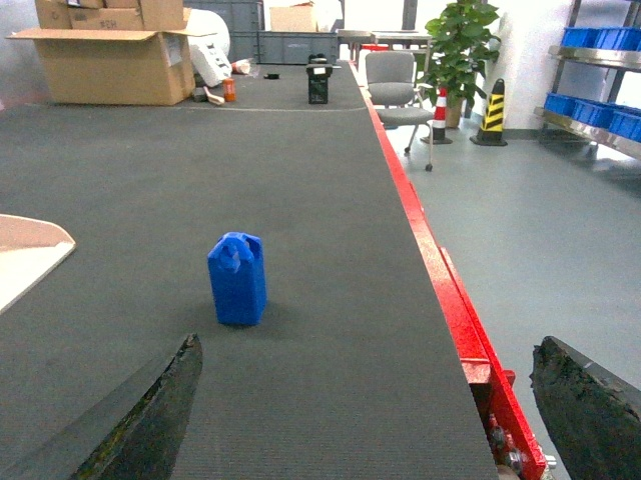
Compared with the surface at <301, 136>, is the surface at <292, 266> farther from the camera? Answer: no
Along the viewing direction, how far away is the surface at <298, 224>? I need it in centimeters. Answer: 65.0 centimetres
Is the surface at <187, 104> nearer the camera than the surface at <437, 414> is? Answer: no
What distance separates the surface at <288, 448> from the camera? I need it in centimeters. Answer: 30.7 centimetres
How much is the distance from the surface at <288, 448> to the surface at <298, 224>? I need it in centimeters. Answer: 39.5 centimetres
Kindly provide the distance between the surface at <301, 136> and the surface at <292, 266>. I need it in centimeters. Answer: 68.4 centimetres
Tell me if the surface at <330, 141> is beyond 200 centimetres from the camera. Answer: no
